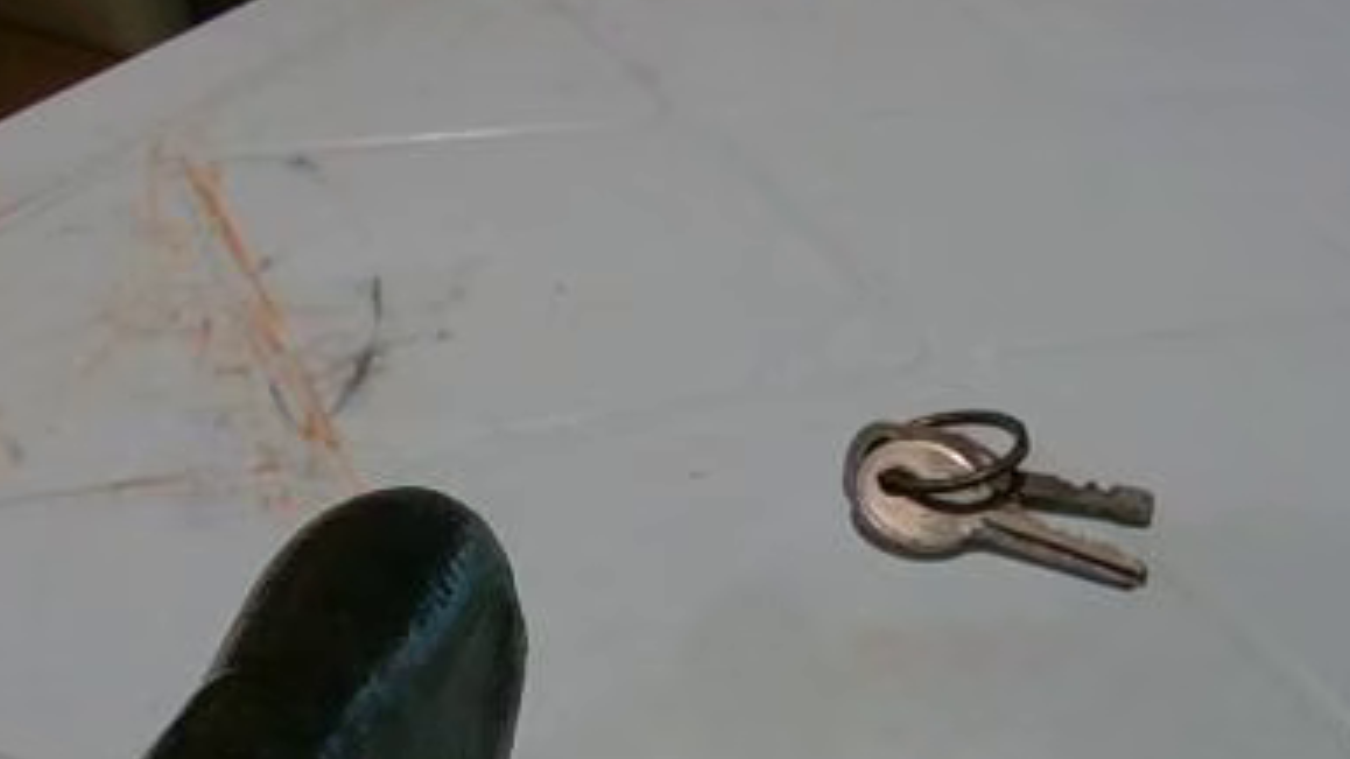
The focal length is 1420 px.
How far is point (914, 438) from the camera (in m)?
0.237
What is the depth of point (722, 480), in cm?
22.9
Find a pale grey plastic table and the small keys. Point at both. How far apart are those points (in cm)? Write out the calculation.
Pale grey plastic table: at (788, 33), depth ≈ 36.9 cm
Small keys: at (977, 494), depth ≈ 23.0 cm
Offset across the image ≈ 13.3 cm
Depth offset = 36.9 − 23.0 = 13.9 cm
Straight-line distance = √(offset across the image² + depth offset²) = √(13.3² + 13.9²) = 19.2 cm
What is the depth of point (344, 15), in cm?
35.0
